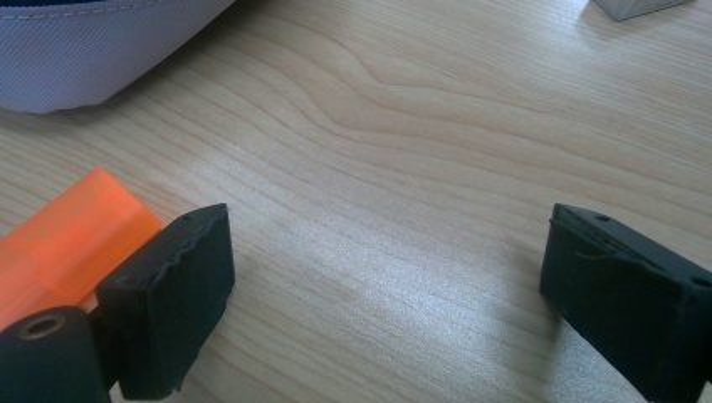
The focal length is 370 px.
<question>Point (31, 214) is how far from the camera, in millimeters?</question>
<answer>The camera is 110 mm from point (31, 214).</answer>
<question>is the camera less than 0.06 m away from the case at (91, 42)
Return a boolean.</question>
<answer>false</answer>
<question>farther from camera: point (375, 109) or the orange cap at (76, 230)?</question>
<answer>Point (375, 109) is further away.</answer>
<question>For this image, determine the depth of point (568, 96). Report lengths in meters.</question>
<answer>The camera is 0.131 m from point (568, 96).</answer>
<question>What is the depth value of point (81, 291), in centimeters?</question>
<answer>8.7 cm from the camera.</answer>
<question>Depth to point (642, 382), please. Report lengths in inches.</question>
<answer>I'd estimate 2.5 in.</answer>
